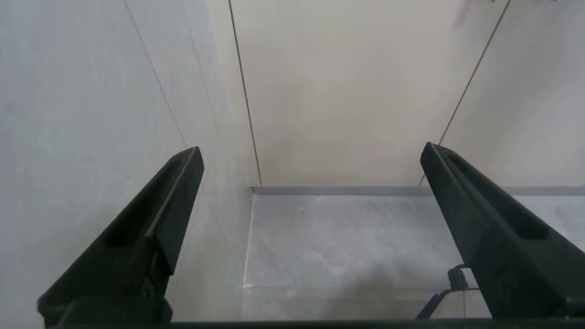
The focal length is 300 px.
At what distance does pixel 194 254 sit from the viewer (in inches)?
14.92

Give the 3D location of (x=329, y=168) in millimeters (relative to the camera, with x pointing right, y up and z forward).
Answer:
(87, -1, 682)

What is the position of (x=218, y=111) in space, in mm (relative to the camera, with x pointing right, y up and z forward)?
(-113, 87, 464)

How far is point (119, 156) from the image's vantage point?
216 millimetres

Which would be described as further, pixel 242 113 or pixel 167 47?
pixel 242 113

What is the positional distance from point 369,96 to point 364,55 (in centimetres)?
8.2

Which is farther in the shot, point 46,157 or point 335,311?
point 335,311

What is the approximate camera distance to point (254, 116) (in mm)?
569

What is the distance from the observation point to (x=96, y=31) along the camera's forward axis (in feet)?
0.616

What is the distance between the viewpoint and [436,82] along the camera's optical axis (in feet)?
1.681

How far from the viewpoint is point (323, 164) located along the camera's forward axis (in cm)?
67.1

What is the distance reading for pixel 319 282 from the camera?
0.691 metres

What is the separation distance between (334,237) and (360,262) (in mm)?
89

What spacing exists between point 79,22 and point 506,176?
0.846 meters

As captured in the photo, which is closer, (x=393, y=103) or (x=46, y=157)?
(x=46, y=157)

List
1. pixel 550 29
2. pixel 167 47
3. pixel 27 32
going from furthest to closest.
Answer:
pixel 550 29 → pixel 167 47 → pixel 27 32

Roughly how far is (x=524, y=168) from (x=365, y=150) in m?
0.391

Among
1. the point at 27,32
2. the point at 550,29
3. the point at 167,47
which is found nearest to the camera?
the point at 27,32

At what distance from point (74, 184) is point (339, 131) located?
483mm

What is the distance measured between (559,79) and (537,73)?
44 mm

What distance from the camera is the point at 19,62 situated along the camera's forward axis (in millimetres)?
141

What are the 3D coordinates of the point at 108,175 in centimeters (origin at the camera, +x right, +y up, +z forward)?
(-12.6, -0.5, 20.6)

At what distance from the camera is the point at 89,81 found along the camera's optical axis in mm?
185
